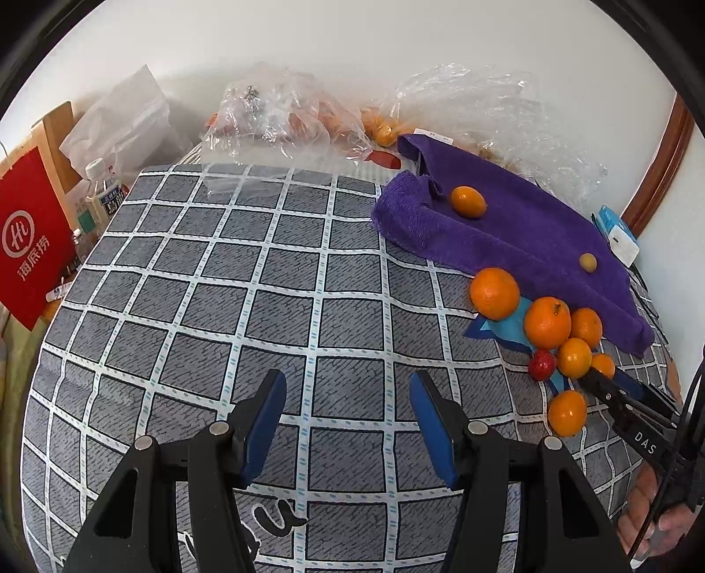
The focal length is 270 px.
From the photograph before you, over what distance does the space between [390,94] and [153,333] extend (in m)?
0.413

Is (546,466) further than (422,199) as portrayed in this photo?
No

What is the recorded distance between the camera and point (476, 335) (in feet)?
0.560

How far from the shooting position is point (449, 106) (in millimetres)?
314

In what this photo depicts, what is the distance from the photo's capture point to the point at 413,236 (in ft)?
0.642

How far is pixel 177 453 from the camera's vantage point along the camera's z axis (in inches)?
2.45

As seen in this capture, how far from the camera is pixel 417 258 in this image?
0.205 meters

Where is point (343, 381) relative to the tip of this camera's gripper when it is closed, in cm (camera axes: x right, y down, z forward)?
(-0.2, 0.5, 0.8)

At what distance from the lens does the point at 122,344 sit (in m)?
0.120

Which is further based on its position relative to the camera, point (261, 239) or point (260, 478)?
point (261, 239)

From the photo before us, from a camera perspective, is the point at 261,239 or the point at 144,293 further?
the point at 261,239

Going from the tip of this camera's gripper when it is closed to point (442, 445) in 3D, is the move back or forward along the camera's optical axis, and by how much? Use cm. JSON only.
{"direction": "back", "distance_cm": 5.8}

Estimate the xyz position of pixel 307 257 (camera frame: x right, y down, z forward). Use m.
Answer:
(-0.028, -0.034, 0.186)

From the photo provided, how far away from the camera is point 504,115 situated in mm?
309

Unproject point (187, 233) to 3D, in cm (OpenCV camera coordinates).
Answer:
(-12.6, -5.7, 18.1)

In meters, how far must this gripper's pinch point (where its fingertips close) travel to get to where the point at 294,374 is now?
0.029

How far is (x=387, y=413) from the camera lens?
132 millimetres

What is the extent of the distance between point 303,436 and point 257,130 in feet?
0.934

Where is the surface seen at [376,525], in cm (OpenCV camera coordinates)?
(1.3, 10.2, 9.5)

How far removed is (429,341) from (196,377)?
0.138 metres

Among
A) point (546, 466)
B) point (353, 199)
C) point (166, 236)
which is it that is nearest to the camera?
point (546, 466)

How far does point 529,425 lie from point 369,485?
0.112 m

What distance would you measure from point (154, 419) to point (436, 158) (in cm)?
37.9

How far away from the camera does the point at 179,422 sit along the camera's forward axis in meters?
0.107

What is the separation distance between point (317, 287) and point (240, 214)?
0.314 feet

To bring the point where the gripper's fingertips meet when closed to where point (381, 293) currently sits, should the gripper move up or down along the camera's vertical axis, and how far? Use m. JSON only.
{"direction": "up", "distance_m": 0.042}

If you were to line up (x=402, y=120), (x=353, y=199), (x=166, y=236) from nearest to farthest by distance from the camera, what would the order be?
1. (x=166, y=236)
2. (x=353, y=199)
3. (x=402, y=120)
